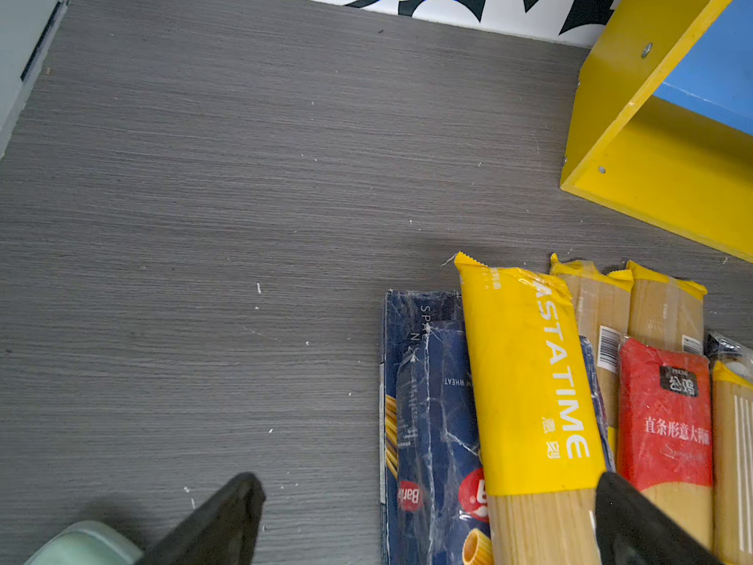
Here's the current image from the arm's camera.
> One statement says the yellow-ended bag located at (525, 376) is right of the image centre; another says it is left. Which should be accepted, the first or the second?
[A] the first [B] the second
A
> Which side should I shove the yellow-ended bag located at (525, 376) from, left or right, so it slides out of the frame across the closer side edge?
[A] right [B] left
B
